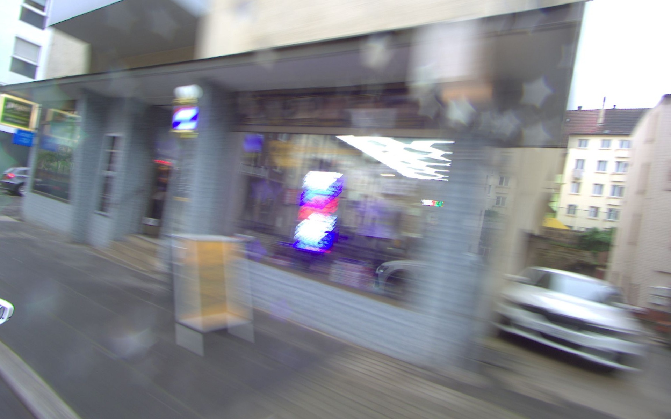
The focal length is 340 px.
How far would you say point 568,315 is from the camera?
534 centimetres

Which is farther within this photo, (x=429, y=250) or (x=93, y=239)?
(x=93, y=239)

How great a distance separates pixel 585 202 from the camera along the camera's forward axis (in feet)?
157

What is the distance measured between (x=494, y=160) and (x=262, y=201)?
195 inches

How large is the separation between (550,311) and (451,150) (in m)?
3.50

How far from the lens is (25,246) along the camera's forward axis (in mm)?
6910

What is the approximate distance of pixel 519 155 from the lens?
6.23 m

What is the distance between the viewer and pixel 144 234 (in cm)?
784

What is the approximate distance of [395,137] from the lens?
4.11m

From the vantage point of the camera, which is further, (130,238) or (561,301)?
(130,238)

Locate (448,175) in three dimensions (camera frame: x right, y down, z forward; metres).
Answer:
(1.20, -0.44, 3.70)

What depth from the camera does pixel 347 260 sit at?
15.2 feet

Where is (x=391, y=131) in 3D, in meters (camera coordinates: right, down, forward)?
(0.65, -1.01, 4.14)

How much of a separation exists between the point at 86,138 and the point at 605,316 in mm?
10437

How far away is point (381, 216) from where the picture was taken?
4.93 metres

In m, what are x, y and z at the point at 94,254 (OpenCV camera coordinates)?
(-4.95, 0.71, 7.05)

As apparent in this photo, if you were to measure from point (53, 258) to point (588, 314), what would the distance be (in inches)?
359

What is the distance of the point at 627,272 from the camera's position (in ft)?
65.2

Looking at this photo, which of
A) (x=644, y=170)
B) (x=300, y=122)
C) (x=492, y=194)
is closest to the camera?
(x=492, y=194)

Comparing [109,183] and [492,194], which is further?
[109,183]

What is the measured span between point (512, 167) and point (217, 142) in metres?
4.80

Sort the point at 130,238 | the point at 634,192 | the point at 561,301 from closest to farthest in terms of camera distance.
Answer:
1. the point at 561,301
2. the point at 130,238
3. the point at 634,192

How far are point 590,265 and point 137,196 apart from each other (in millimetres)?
38422
